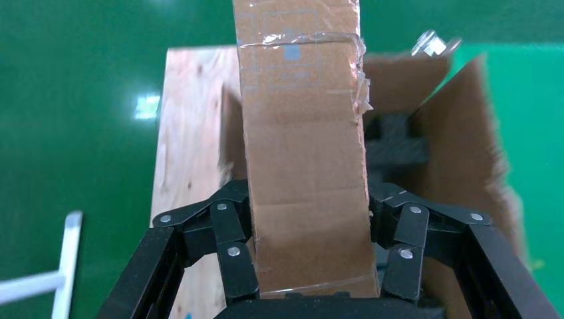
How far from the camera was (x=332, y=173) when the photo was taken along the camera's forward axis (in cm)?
12.4

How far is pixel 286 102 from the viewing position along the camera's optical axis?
0.12m

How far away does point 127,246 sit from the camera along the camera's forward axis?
53.2cm

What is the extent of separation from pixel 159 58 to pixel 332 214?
0.57 metres

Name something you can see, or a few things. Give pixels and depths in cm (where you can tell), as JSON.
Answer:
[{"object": "box", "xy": [302, 166], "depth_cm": 12.3}, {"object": "carton", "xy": [465, 139]}]

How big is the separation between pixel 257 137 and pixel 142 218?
1.630ft

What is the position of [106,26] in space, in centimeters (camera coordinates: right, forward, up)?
(-36.3, 58.9, 28.0)

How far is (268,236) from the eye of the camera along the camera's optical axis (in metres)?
0.12

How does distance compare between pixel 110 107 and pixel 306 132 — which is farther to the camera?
pixel 110 107

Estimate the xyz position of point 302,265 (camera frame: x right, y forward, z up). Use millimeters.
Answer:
(9, 124, -44)

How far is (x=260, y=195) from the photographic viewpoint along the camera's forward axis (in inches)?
4.84

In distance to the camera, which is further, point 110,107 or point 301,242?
point 110,107

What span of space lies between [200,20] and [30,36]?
366 millimetres

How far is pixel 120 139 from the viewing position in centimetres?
55.8

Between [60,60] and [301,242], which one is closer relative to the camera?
[301,242]

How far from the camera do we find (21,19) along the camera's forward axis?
60.8cm

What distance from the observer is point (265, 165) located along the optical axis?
0.403 feet

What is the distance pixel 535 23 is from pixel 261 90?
65.6 cm
